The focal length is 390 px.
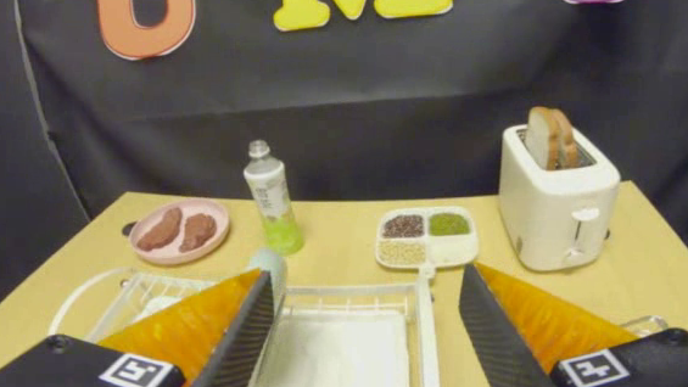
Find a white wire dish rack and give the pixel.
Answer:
(429, 366)

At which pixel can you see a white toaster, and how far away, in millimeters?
(555, 198), 439 millimeters

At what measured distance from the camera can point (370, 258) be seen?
2.003ft

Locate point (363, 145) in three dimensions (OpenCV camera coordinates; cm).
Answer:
(4.0, -11.4, 81.3)

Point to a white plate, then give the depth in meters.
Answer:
(84,298), 0.552 meters

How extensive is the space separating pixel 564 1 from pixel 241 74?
2.238ft

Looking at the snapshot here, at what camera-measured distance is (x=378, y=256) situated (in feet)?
1.956

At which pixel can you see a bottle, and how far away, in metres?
(272, 195), 0.592 metres

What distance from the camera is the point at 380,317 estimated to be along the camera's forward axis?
483 millimetres

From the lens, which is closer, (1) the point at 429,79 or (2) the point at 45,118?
(1) the point at 429,79

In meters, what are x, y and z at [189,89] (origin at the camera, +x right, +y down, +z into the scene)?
(-0.348, -0.250, 0.795)

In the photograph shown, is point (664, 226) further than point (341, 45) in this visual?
No

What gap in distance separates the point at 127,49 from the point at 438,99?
713 mm

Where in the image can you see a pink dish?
[180, 233]

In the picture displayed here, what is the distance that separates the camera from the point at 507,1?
603mm

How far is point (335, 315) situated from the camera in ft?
1.623

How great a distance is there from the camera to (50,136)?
2.859 feet

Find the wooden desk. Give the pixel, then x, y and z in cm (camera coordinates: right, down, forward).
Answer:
(675,271), at (47.6, 17.0, 41.3)

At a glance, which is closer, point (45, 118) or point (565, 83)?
point (565, 83)

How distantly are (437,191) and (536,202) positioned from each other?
38.4 cm

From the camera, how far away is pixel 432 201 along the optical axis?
75.5cm

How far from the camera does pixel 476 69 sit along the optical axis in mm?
687

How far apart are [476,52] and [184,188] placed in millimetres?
763
